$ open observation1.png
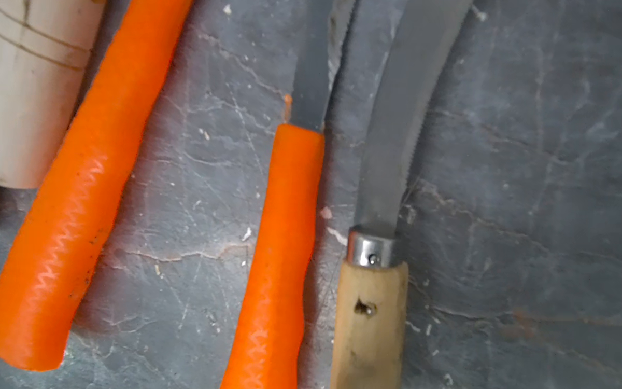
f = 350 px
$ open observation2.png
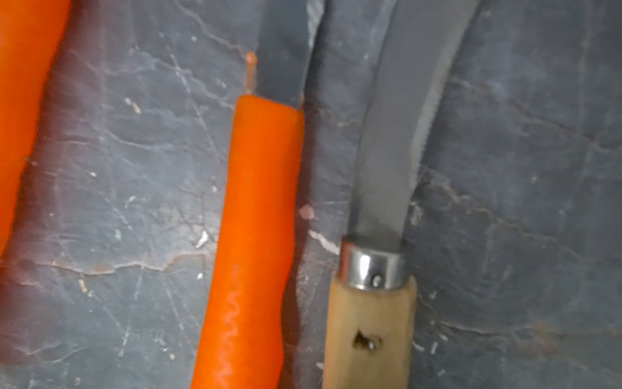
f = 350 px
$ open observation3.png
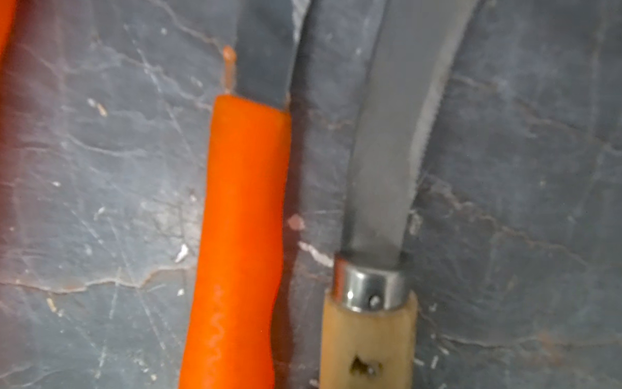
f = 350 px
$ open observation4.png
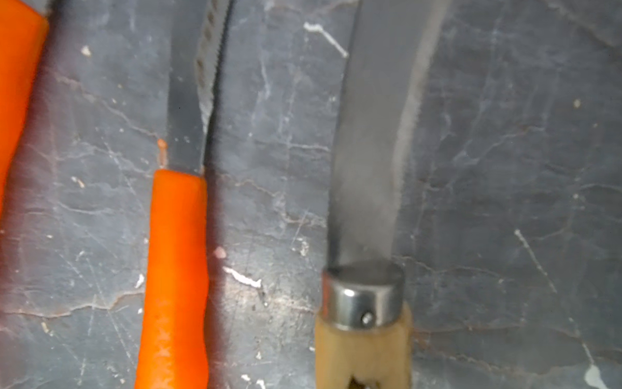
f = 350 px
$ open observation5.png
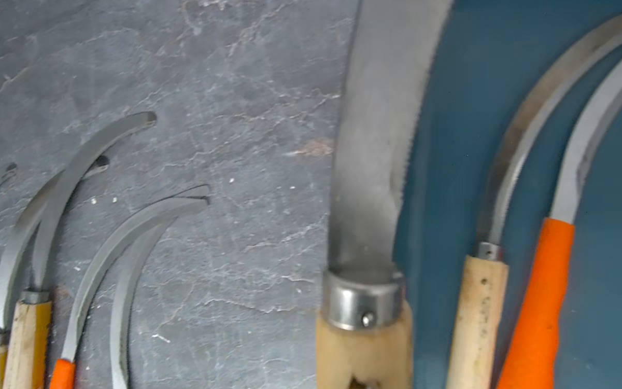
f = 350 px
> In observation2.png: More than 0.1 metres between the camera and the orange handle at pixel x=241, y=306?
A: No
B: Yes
A: No
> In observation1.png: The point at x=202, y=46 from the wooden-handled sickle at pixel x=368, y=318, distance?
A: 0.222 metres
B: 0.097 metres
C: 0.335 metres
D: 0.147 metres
B: 0.097 metres
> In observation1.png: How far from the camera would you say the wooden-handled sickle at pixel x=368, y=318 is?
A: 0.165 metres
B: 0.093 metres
B: 0.093 metres
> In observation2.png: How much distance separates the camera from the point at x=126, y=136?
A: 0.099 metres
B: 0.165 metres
A: 0.099 metres
